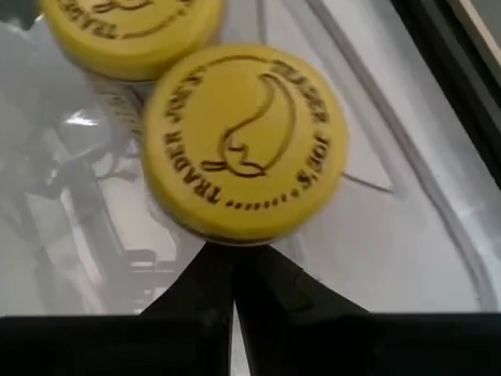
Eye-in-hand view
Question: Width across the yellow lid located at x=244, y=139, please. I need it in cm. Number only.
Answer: 4.5

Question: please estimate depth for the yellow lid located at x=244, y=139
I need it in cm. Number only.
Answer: 7.7

